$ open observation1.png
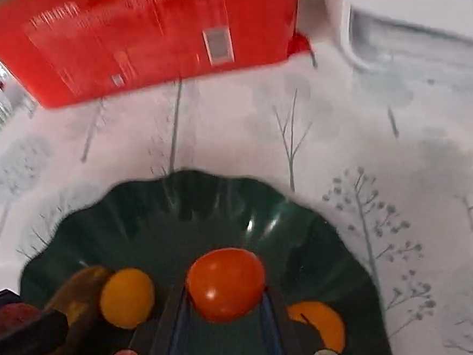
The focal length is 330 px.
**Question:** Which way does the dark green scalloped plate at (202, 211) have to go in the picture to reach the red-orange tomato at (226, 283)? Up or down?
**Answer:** down

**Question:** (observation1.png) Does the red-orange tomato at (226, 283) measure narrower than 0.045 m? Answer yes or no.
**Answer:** yes

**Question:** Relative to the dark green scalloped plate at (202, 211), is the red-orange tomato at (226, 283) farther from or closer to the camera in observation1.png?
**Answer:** closer

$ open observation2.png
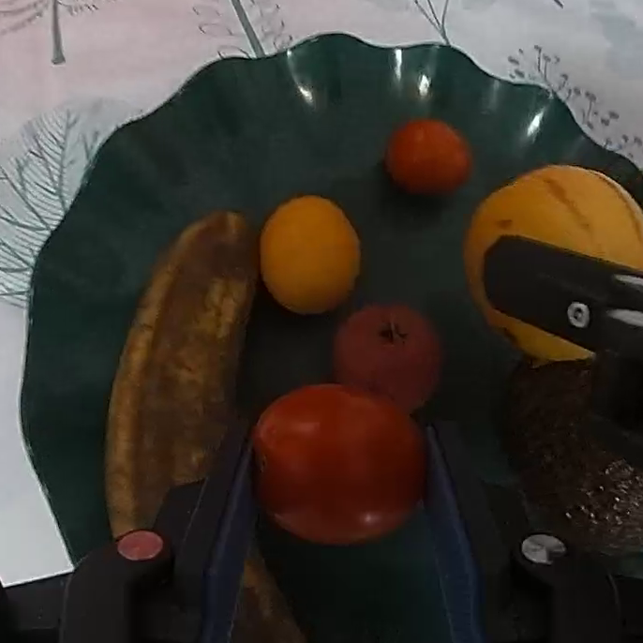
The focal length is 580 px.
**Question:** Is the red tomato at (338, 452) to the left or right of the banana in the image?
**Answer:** right

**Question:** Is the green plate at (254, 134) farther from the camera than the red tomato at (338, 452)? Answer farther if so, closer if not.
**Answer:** farther

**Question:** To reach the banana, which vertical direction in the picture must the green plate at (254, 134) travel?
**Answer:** down

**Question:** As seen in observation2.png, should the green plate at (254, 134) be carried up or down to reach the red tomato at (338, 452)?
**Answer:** down

